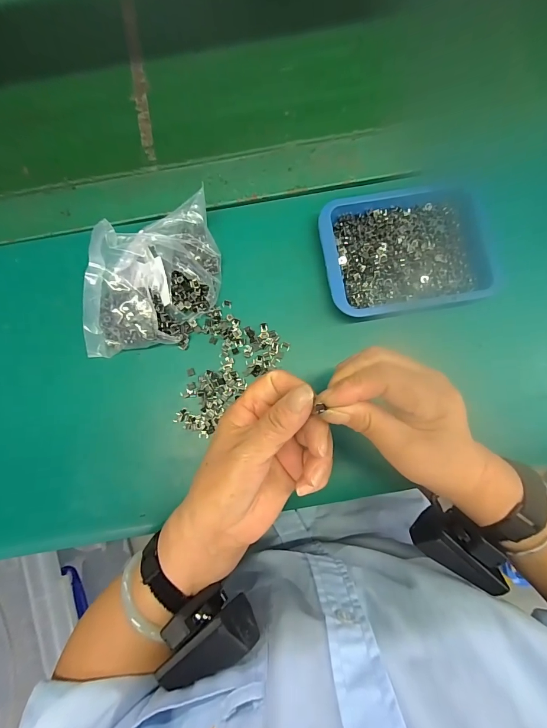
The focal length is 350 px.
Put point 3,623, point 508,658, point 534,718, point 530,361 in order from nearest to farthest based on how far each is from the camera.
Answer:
point 534,718, point 508,658, point 530,361, point 3,623

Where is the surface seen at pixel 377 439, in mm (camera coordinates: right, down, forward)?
(65, 48, 218)

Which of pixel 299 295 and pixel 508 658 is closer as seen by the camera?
pixel 508 658

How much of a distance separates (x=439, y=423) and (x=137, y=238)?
0.273 meters

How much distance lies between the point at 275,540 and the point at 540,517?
0.792 ft

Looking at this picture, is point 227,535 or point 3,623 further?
point 3,623

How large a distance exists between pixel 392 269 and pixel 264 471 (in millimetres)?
228

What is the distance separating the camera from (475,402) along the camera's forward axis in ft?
1.105

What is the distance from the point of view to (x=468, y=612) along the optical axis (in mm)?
227

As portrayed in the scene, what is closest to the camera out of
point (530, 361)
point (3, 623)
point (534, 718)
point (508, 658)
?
point (534, 718)

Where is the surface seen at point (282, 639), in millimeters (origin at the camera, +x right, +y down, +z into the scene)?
(5, 168, 211)

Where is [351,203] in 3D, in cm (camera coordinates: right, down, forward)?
(7.6, -15.8, 34.2)

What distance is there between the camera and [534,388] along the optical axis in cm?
32.4

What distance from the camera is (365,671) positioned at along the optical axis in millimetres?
187

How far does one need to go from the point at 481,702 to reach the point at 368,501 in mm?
247

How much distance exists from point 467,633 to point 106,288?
366mm

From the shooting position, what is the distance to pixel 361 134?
370 millimetres

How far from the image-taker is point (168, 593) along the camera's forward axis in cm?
23.3

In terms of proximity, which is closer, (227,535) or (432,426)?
(432,426)

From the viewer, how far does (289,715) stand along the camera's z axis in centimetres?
17.5

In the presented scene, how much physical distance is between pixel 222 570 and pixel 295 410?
0.424ft

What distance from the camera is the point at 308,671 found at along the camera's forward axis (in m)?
0.191

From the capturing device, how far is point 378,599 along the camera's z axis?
248 mm
